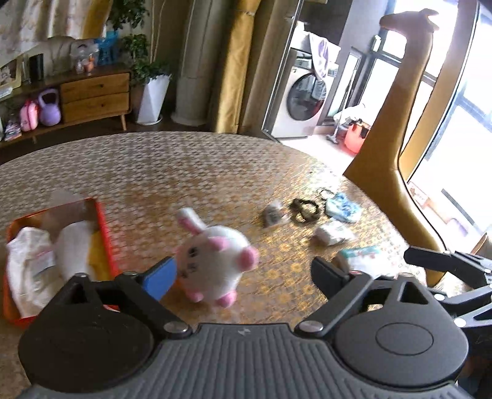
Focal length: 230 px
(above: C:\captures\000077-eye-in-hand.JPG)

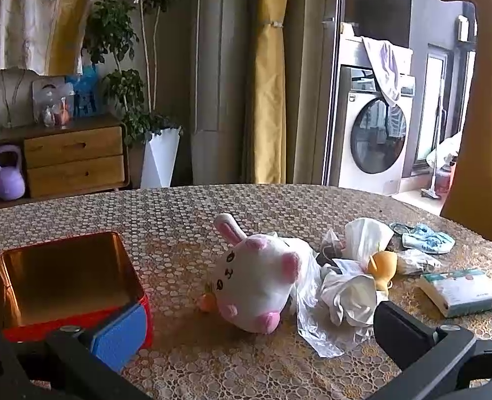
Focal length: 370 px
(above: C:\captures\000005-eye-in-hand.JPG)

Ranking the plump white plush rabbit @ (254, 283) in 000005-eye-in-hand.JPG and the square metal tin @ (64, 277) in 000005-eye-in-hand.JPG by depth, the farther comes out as the square metal tin.
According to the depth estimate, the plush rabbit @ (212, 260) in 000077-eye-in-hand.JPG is 26 cm from the camera.
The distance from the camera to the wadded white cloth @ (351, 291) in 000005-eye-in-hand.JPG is 42 cm.
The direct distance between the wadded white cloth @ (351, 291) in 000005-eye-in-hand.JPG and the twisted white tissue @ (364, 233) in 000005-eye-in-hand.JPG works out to 19 cm.
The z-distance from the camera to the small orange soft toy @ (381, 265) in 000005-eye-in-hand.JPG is 49 cm.
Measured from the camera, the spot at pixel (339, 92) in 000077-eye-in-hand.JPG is 216 cm away.
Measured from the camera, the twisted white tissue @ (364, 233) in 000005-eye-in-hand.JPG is 58 cm away.
